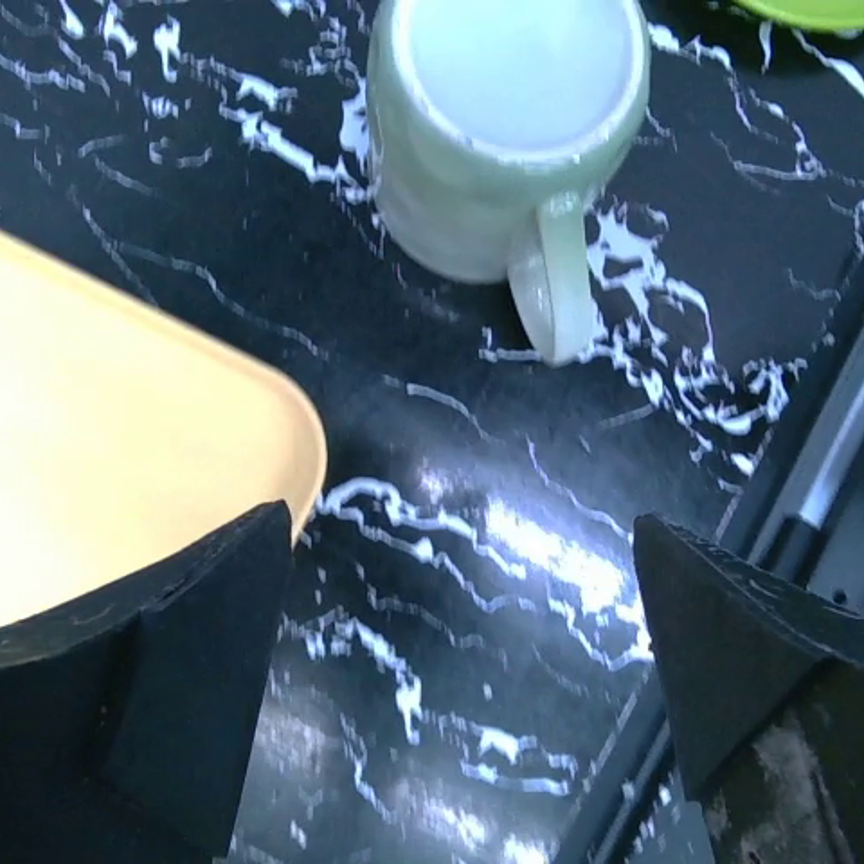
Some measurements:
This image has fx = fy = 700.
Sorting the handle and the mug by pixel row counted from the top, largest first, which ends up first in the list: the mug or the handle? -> The handle
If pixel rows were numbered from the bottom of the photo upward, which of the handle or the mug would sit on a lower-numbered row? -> The handle
